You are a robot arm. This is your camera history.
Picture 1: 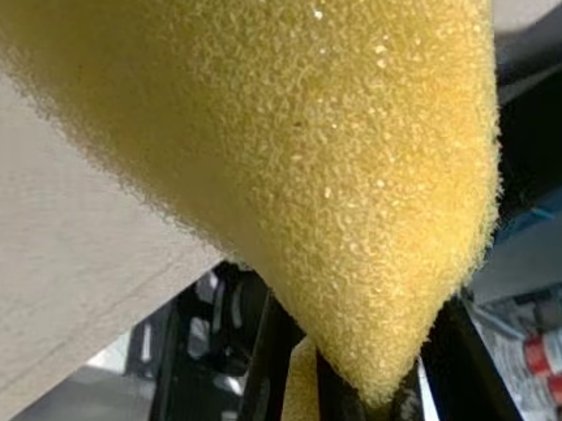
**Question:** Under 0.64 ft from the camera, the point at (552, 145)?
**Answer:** No

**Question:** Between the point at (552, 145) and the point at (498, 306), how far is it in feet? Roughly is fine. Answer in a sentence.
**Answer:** The distance separating the point at (498, 306) and the point at (552, 145) is roughly 3 ft.

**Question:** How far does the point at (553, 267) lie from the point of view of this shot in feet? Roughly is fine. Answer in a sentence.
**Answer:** The distance from the camera to the point at (553, 267) is 4 ft.

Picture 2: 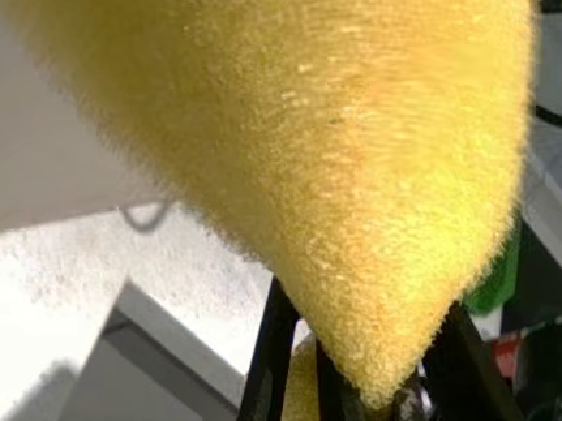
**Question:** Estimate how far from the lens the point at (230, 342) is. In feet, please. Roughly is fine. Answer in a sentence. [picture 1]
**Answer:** Seen from the camera, the point at (230, 342) lies at a depth of 2 ft.

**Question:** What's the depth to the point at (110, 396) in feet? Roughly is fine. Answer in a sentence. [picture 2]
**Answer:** The distance between the lens and the point at (110, 396) is 3 ft.

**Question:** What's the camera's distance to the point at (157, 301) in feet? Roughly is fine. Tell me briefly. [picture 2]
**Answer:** The point at (157, 301) sits 2 ft from the camera.

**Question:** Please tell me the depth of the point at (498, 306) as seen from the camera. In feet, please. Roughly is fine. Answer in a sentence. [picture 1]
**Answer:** The distance from the camera to the point at (498, 306) comes out to 4 ft.

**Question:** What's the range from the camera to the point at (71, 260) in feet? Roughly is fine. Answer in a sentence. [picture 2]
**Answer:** The point at (71, 260) has a depth from the camera of 2 ft.

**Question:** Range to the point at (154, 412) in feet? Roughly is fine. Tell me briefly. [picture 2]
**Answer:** The depth of the point at (154, 412) is 3 ft.

